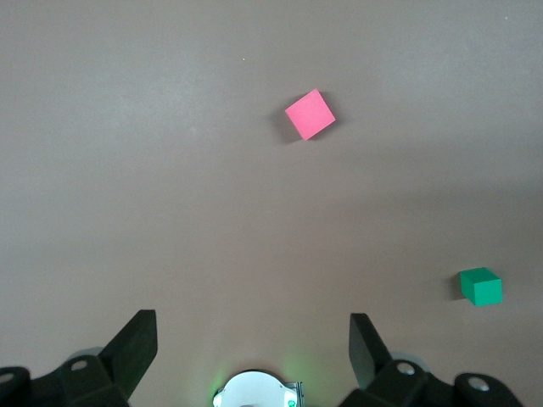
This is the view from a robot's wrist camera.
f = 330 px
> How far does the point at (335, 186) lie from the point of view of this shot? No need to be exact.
~612 mm
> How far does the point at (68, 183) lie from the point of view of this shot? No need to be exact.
~626 mm
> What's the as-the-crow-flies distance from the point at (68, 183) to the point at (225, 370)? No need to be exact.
~508 mm
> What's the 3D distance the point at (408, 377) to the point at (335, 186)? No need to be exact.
~525 mm
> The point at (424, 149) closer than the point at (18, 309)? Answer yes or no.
yes
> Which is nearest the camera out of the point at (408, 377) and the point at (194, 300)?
the point at (408, 377)
